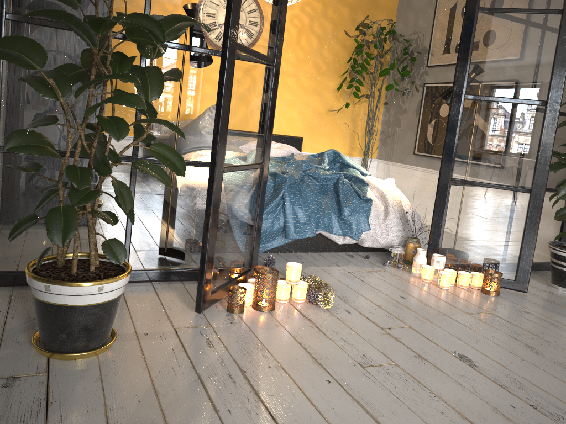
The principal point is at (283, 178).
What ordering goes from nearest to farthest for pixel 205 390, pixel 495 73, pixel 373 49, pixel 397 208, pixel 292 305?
pixel 205 390, pixel 292 305, pixel 495 73, pixel 397 208, pixel 373 49

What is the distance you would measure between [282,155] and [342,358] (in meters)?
2.79

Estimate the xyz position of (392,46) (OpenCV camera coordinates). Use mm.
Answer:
(1154, -1397, 5172)

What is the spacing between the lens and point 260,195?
8.77 feet

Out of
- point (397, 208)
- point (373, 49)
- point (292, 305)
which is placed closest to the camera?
point (292, 305)

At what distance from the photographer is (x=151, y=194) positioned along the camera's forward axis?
2.49m

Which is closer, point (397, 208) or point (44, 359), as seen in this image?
point (44, 359)

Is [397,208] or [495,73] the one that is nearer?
[495,73]

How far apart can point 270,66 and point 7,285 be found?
165cm

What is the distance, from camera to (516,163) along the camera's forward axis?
10.2ft

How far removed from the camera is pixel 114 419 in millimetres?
1402

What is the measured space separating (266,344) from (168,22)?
1.35 meters

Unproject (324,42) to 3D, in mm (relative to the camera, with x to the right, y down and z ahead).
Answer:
(486, -1590, 5696)

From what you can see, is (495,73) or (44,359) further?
(495,73)

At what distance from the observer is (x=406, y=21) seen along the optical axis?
589cm

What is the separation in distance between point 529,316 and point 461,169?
0.99 metres

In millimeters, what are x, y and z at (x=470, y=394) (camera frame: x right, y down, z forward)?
(684, 788, 1783)

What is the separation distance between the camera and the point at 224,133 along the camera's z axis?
2152 mm

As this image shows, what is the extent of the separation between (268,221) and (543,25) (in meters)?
2.10

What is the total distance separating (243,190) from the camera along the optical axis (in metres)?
2.47

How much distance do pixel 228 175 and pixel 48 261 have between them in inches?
32.5

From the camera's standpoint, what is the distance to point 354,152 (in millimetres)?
6095

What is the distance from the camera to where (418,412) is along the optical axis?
1.63m
